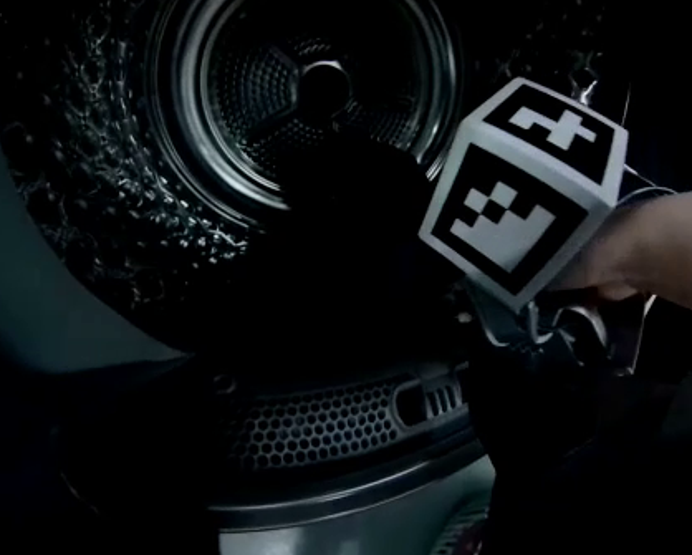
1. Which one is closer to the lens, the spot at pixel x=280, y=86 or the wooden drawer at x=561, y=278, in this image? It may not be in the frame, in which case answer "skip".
skip
2. Please compute the straight-line distance between the spot at pixel x=348, y=125 and the spot at pixel x=272, y=416. A rough figure will do.
about 46 centimeters
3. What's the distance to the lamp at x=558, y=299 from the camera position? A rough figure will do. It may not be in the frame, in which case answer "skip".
skip
